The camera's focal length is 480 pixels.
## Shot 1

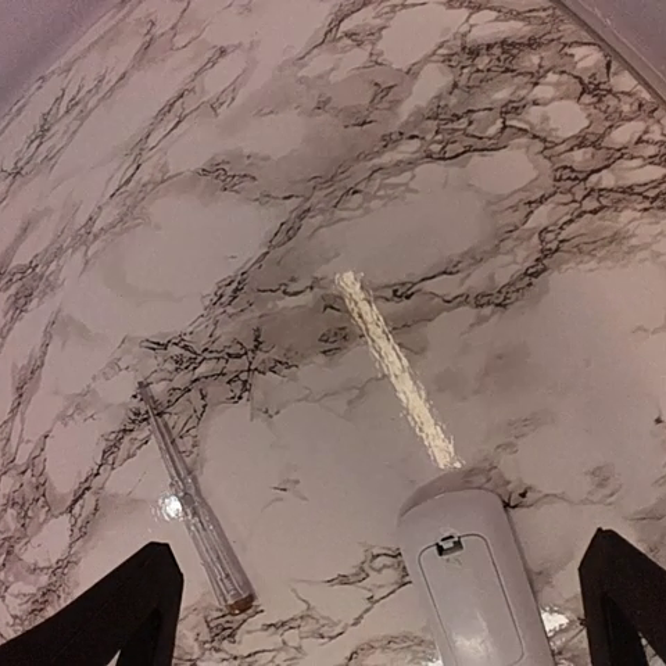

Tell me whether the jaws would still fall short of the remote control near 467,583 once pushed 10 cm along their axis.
no
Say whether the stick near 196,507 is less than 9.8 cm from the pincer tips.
no
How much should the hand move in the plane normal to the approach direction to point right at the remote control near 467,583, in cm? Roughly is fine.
right 3, down 7
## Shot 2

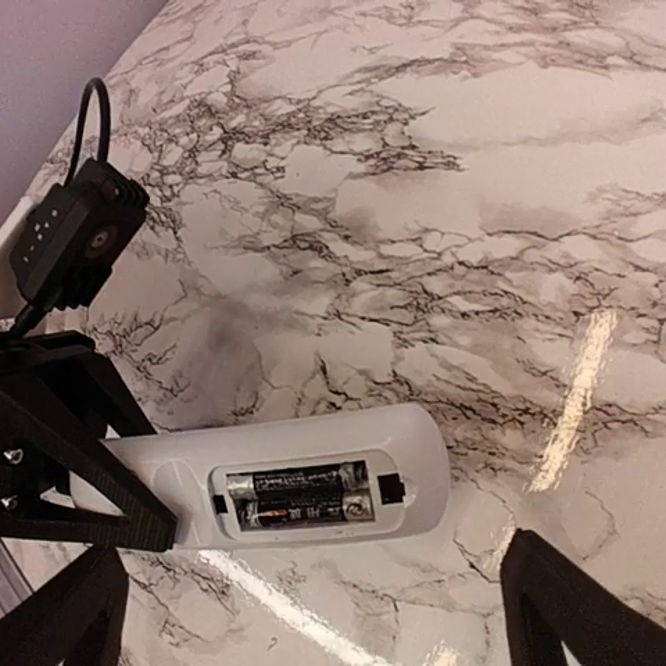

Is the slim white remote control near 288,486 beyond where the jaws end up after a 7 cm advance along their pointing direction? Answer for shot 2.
no
